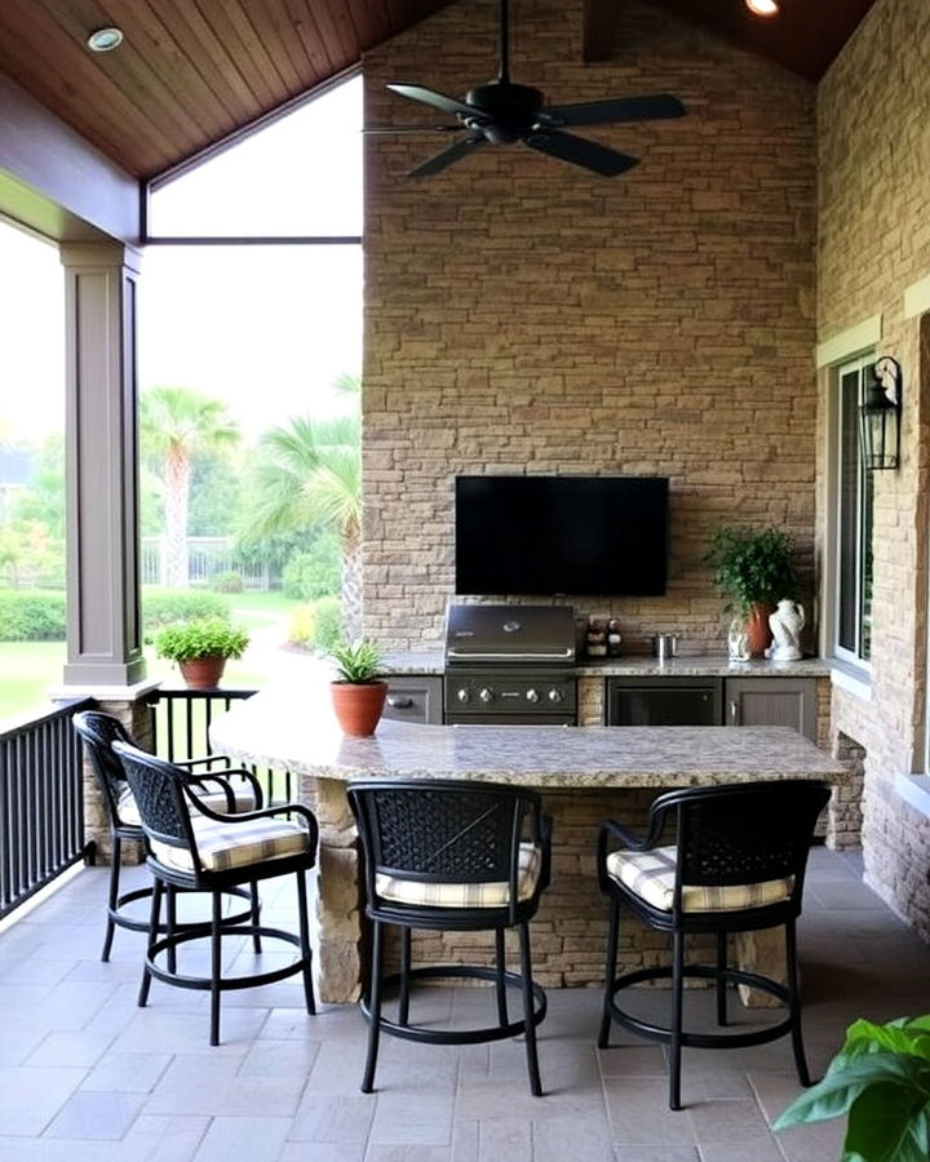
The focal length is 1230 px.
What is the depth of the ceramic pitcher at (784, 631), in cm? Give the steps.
Opposite edges: (786, 599), (786, 662)
True size ≈ 33.0 cm
Size in the image = 662 − 599 = 63 px
Depth = focal length × true size ÷ size in the image = 1230 × 33.0 ÷ 63 = 644.3 cm
